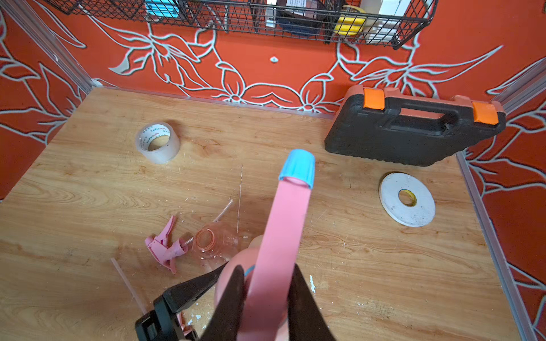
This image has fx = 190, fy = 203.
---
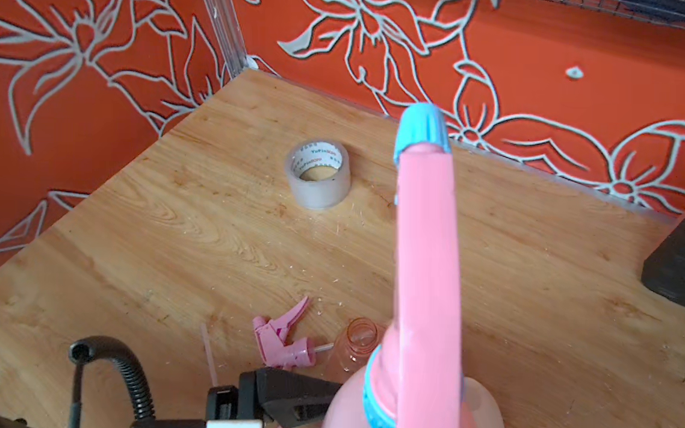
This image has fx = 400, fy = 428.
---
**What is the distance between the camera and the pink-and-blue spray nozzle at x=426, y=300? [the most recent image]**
Approx. 3.5 inches.

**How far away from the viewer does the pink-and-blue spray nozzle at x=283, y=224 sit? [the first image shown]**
Approx. 3.1 inches.

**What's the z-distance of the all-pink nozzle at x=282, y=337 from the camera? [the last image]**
Approx. 18.3 inches.

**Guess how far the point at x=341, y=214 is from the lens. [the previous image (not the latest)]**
Approx. 17.5 inches.

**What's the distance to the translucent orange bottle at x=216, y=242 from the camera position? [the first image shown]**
Approx. 12.0 inches.

